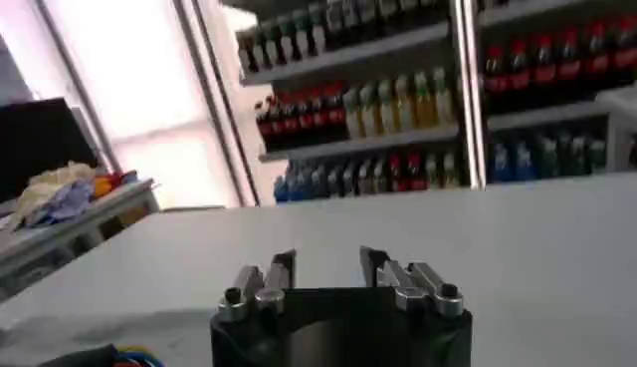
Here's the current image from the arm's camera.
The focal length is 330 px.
How far is pixel <562, 244> from where the picture was taken? Answer in metres.
around 0.38 metres
Looking at this photo, what's the depth of pixel <551, 164>? Answer in metres.
around 1.17 metres
From where this photo was taken, how far away is pixel <242, 90>? Answer in metres.
around 2.16 metres
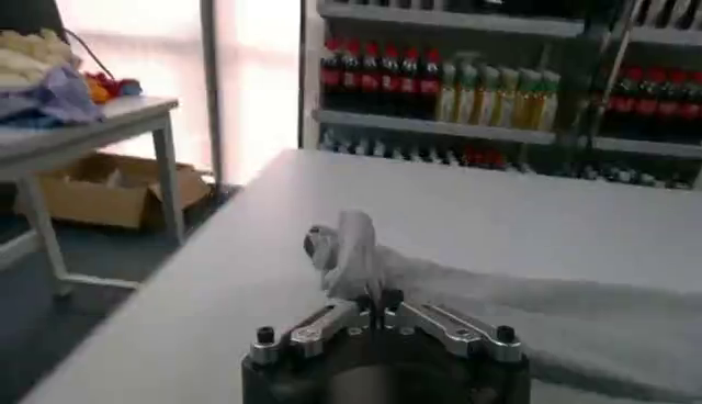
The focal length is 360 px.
How far is pixel <177, 377> from where the picture was taken? Answer in metres.
around 0.22 metres
Looking at this photo, what's the depth of pixel <331, 88>? Answer in metres.
around 1.33 metres
From where this photo was taken, how far away is pixel <174, 225>? Answer in metres.
around 1.13 metres
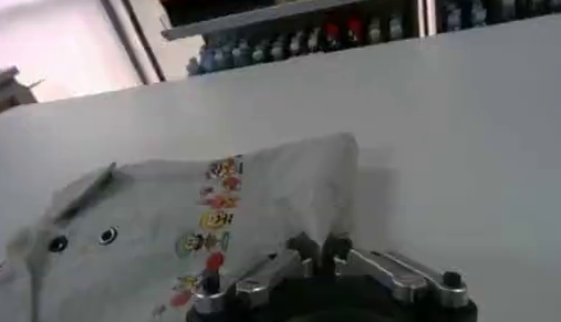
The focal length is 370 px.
How far is pixel <539, 136> from where the picture was taken? Answer in metres.
around 0.27 metres
Looking at this photo, what's the depth of pixel <222, 97>? Answer in metres.
around 0.51 metres
From where this photo was taken, how far away is pixel <131, 56>? Answer in metres.
around 2.20 metres
